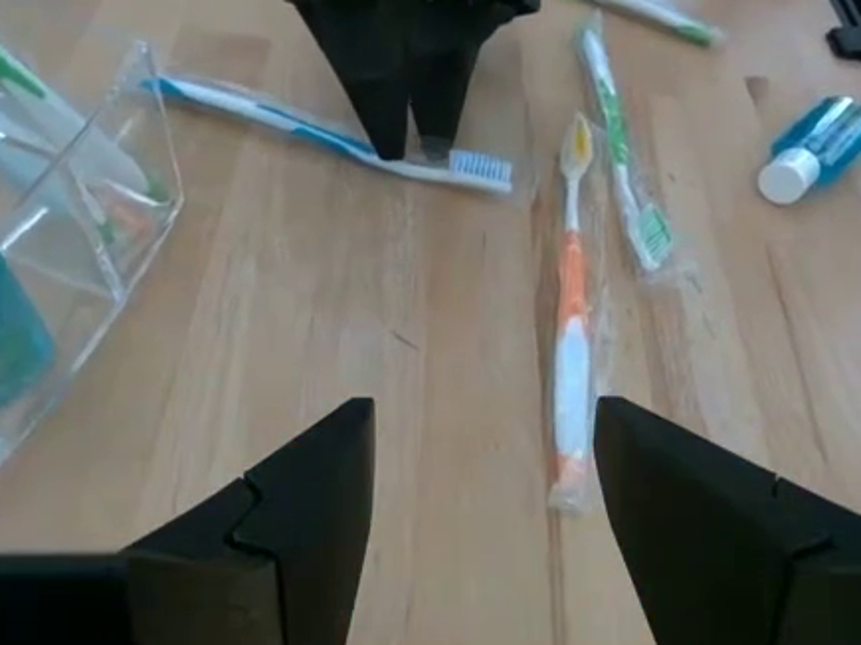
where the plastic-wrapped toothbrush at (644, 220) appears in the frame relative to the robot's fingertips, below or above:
Above
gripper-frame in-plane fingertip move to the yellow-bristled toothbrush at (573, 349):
Right 2 in and down 2 in
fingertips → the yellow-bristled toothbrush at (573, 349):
6 in
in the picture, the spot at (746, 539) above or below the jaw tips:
Below
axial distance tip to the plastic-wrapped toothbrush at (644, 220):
8 in
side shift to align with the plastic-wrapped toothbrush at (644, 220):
Right 4 in
